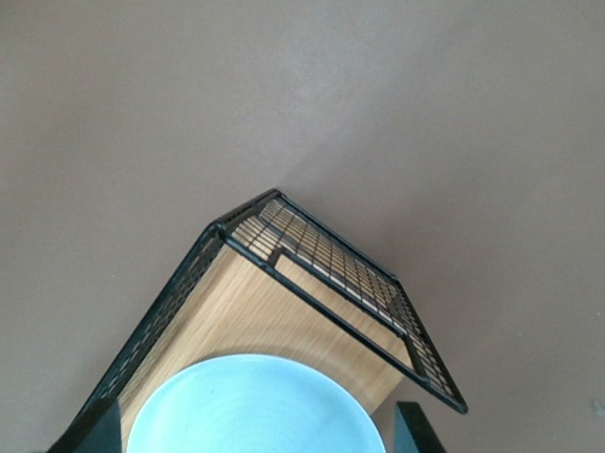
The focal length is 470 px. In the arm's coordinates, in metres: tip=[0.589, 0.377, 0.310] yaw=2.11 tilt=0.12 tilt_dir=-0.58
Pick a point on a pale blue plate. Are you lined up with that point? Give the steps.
Pale blue plate: pixel (248, 441)
Where the gripper would land: (298, 293)
Error right in the picture ≈ -0.039 m
Error up in the picture ≈ -0.113 m
Picture right, in the arm's axes = (cos(yaw), sin(yaw)) = (cos(2.11), sin(2.11)) = (-0.513, 0.858)
Picture up, in the arm's axes = (-sin(yaw), cos(yaw)) = (-0.858, -0.513)
Move = error right × picture right + error up × picture up = -0.039 × (-0.513, 0.858) + (-0.113) × (-0.858, -0.513) = (0.117, 0.025) m
Goal = tip + move = (0.589, 0.377) + (0.117, 0.025) = (0.706, 0.402) m
Distance to move = √(0.117² + 0.025²) = 0.120 m
Lined up (within 0.02 m)? 0.120 ≥ 0.02, so no
